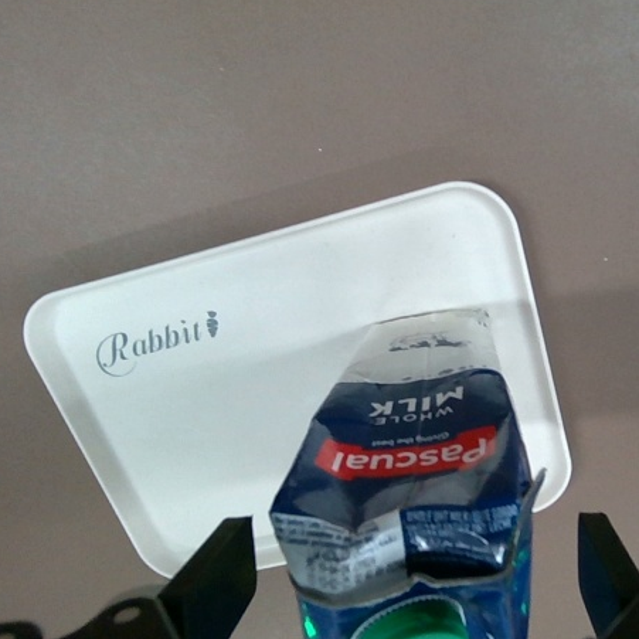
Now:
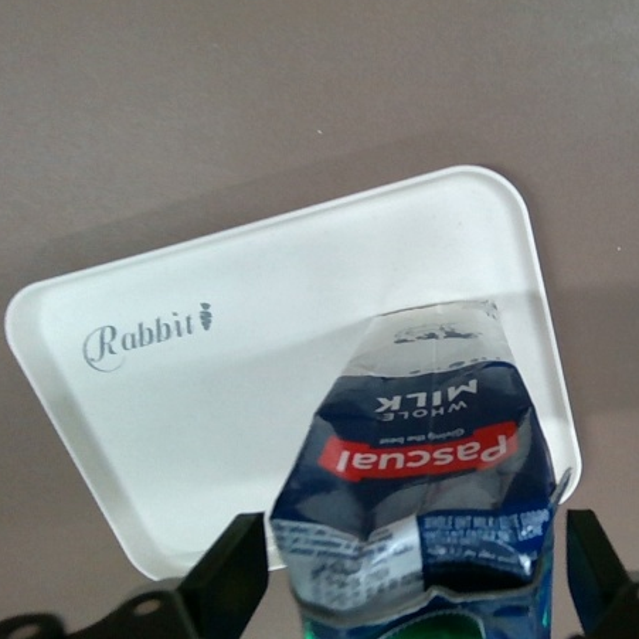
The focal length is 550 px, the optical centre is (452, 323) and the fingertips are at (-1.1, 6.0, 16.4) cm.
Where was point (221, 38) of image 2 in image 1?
[226, 62]
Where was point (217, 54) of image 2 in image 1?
[223, 77]
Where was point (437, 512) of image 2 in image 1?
[417, 507]
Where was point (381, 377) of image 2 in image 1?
[376, 384]
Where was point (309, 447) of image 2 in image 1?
[307, 448]
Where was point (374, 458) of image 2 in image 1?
[366, 459]
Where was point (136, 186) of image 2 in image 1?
[147, 201]
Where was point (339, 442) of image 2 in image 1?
[334, 444]
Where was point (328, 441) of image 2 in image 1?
[324, 443]
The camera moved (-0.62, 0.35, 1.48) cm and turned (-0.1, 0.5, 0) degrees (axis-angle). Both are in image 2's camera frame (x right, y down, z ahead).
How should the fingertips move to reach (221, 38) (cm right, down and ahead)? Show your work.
Same point in image 1: (226, 62)
Lens distortion: small
Corrected for the turn = (226, 62) rotated by (0.1, -0.5, 0) degrees = (220, 60)
Shift in y = 60 - 38 = 22 px
Pixels from centre = 60 - 323 = -263 px
Depth = (focal length * move down - pixels from centre * move ahead) / shift = (550 * 0.35 - (-263) * 1.48) / 22 = (192.5 - (-389.24)) / 22 = 581.74 / 22 = 26.4 cm
Right of the camera: about -11.2 cm
Down from the camera: about -13.9 cm
From the fingertips = (right, down, depth) - fingertips = (-11.2, -13.9, 26.4) - (-1.1, 6.0, 16.4) = (-10.1, -19.9, 10.0) cm
Between the fingers? no
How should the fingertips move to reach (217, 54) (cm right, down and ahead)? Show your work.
Same point in image 1: (223, 77)
Lens distortion: small
Corrected for the turn = (223, 77) rotated by (0.1, -0.5, 0) degrees = (217, 75)
Shift in y = 75 - 54 = 21 px
Pixels from centre = 75 - 323 = -248 px
Depth = (focal length * move down - pixels from centre * move ahead) / shift = (550 * 0.35 - (-248) * 1.48) / 21 = (192.5 - (-367.04)) / 21 = 559.54 / 21 = 26.6 cm
Right of the camera: about -11.5 cm
Down from the camera: about -13.2 cm
From the fingertips = (right, down, depth) - fingertips = (-11.5, -13.2, 26.6) - (-1.1, 6.0, 16.4) = (-10.4, -19.2, 10.2) cm
Between the fingers? no
